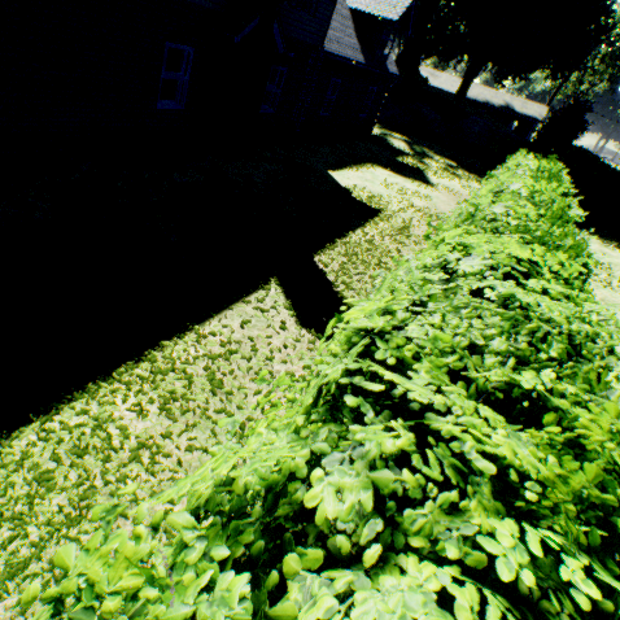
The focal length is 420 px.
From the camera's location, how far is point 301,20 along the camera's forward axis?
1369 cm

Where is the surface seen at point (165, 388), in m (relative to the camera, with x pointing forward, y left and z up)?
(4.68, 1.68, -0.89)

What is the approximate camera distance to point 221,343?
220 inches

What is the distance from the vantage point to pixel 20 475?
3.42 m

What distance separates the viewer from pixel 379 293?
11.7 ft

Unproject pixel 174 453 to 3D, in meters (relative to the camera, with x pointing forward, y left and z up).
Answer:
(4.15, 1.38, -1.43)

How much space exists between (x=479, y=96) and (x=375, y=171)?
60.6 metres

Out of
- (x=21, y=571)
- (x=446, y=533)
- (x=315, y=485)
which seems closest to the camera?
(x=315, y=485)

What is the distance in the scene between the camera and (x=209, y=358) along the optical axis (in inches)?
210

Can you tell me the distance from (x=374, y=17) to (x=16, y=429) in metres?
22.7

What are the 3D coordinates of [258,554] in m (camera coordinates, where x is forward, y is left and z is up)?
(1.54, 0.19, -0.87)

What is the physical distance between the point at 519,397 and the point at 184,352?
378 centimetres

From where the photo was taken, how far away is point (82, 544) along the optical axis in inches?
125

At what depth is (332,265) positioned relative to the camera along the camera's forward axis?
28.7 feet

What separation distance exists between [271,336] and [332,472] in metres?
4.34

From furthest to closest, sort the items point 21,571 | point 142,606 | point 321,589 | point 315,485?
point 21,571
point 315,485
point 321,589
point 142,606

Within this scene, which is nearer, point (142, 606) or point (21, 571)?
point (142, 606)

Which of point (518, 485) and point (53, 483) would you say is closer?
point (518, 485)

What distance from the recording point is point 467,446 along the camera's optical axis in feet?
7.74

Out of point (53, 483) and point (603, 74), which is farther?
point (603, 74)

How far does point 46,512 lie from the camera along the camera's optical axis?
329 cm

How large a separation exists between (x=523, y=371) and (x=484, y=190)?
697cm

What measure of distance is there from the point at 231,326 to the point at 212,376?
1.09 m
